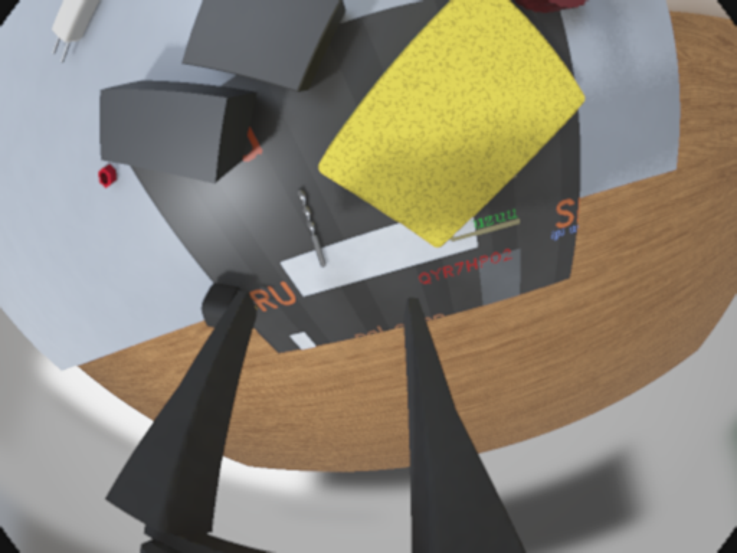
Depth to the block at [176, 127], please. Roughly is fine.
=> 9 cm from the camera.
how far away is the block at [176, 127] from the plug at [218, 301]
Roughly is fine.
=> roughly 13 cm
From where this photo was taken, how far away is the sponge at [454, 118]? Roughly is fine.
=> I'd say 10 cm.
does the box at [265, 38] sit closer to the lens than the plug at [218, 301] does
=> yes
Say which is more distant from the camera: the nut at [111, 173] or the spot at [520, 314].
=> The spot at [520, 314] lies farther out.
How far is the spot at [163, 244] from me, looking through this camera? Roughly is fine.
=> I'd say 18 cm.
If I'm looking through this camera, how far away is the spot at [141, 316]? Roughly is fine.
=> About 24 cm.
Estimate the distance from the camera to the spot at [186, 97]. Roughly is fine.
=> 9 cm.
